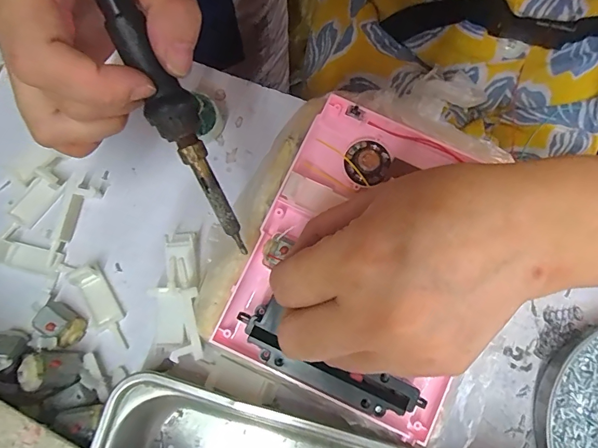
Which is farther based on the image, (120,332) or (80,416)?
(120,332)

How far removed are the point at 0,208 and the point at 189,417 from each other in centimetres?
18.8

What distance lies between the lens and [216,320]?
237 mm

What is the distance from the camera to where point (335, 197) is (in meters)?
0.245

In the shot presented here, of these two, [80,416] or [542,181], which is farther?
[80,416]

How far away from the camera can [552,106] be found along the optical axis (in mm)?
354

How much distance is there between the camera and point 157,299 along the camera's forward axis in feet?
0.857

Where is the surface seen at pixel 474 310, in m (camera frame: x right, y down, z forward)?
(0.066, 0.032, 0.154)

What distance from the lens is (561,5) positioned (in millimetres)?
278

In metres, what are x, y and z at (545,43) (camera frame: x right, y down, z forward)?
(0.194, -0.142, 0.320)

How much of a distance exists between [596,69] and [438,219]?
30.1 centimetres

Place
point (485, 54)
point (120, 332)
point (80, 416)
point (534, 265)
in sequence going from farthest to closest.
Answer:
1. point (485, 54)
2. point (120, 332)
3. point (80, 416)
4. point (534, 265)

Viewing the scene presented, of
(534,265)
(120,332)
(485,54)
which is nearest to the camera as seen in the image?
(534,265)

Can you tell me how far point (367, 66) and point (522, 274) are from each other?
0.263 metres

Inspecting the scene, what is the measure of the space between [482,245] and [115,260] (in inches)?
9.16

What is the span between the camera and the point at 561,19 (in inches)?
11.39

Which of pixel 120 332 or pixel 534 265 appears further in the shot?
pixel 120 332

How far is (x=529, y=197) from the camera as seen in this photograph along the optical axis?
0.515ft

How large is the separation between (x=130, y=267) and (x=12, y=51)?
161mm

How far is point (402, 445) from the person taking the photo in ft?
0.728

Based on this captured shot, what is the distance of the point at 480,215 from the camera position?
15.4 cm

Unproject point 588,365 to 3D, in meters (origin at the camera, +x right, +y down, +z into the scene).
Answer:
(0.177, 0.086, 0.245)

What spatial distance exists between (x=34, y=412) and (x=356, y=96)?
0.268 meters
